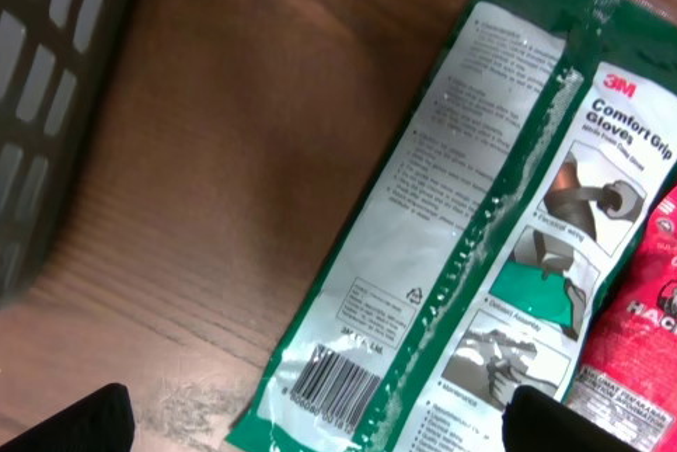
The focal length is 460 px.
Q1. In a straight line, is the red snack bag @ (x=666, y=389) more than 0.46 m from where the gripper's fingertips are?
A1. No

Q2. Toward which side of the image, left or right, must the green glove package move to be horizontally centred?
A2. left

Q3. Against the green glove package, is the red snack bag @ (x=666, y=389) down or up in the picture?
A3. down

Q4. Would the fingertips stop short of being level with the green glove package if the gripper moved 0.3 m the way it points?
A4. No

